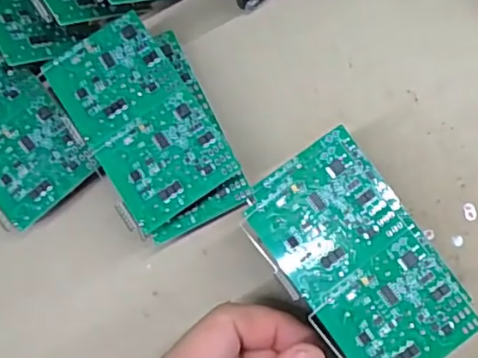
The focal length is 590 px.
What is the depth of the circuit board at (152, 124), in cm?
29.5
